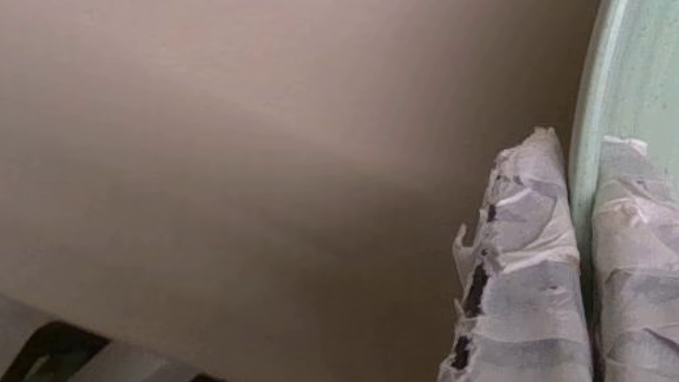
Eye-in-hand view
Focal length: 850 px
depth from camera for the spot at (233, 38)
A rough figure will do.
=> Its depth is about 16 cm.
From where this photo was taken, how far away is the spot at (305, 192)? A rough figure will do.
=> I'd estimate 17 cm.
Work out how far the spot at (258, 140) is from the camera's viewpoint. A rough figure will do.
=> 16 cm.
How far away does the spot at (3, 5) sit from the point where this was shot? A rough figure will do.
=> It's roughly 15 cm from the lens.
